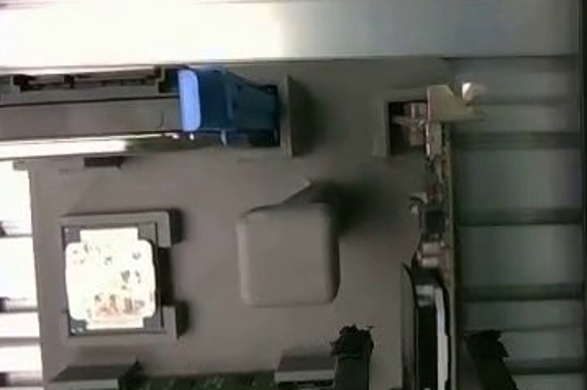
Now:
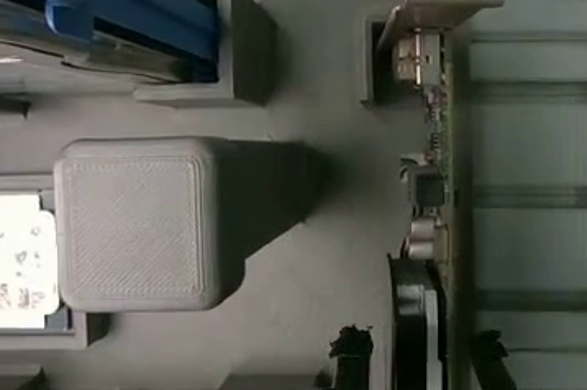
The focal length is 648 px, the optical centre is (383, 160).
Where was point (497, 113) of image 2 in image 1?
[475, 157]
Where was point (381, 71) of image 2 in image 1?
[396, 136]
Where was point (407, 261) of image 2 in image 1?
[419, 269]
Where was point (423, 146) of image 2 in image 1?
[425, 187]
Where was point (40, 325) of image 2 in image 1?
[139, 325]
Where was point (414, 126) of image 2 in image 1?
[417, 170]
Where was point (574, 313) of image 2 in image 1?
[535, 302]
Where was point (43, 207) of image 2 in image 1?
[141, 237]
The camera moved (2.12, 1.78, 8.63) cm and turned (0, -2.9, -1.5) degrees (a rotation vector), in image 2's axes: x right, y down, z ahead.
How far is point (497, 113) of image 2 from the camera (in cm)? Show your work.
Same point in image 1: (475, 157)
Lens distortion: small
Corrected for the turn = (475, 157) rotated by (0, 2.9, 1.5) degrees = (509, 160)
Shift in y = 160 - 113 = 47 px
Pixels from centre = 160 - 160 = 0 px
Depth = (focal length * move down - pixels from centre * move ahead) / shift = (648 * 1.78 - 0 * 8.63) / 47 = (1153.44 - 0) / 47 = 1153.44 / 47 = 24.5 cm
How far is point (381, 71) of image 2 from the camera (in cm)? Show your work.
Same point in image 1: (396, 136)
Lens distortion: small
Corrected for the turn = (396, 136) rotated by (0, 2.9, 1.5) degrees = (429, 137)
Shift in y = 137 - 71 = 66 px
Pixels from centre = 137 - 160 = -23 px
Depth = (focal length * move down - pixels from centre * move ahead) / shift = (648 * 1.78 - (-23) * 8.63) / 66 = (1153.44 - (-198.49)) / 66 = 1351.93 / 66 = 20.5 cm
